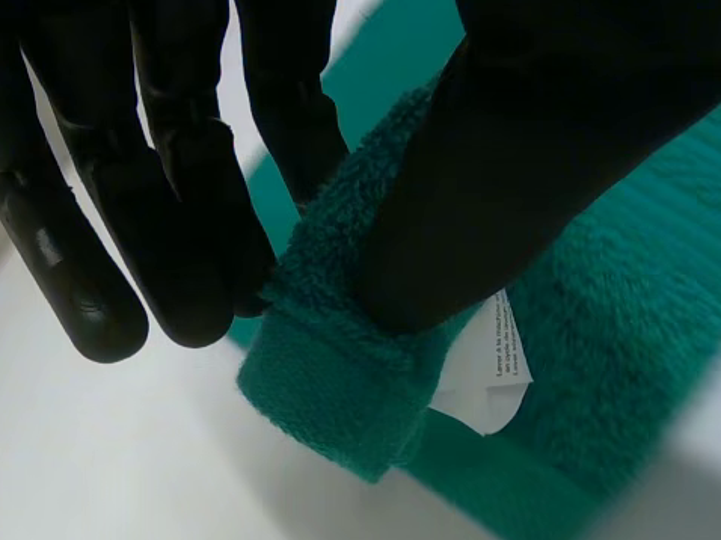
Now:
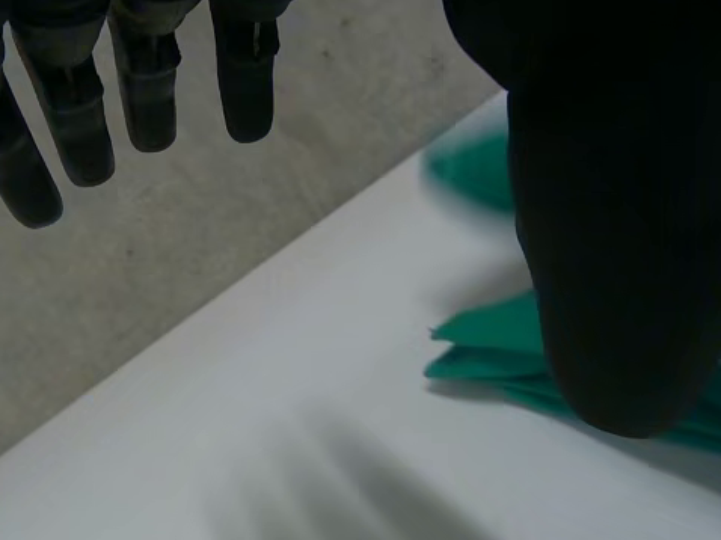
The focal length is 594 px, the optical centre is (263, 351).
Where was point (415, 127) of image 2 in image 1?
out of view
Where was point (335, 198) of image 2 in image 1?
out of view
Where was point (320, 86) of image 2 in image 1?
out of view
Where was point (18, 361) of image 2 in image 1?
out of view
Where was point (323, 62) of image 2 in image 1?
out of view
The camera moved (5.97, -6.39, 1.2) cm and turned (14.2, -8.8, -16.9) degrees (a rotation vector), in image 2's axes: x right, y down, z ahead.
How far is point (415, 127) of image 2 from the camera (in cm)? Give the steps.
In image 1: out of view, so can't triangulate
Estimated depth ≈ 70.8 cm
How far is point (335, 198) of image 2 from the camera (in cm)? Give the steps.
In image 1: out of view, so can't triangulate
Estimated depth ≈ 70.6 cm
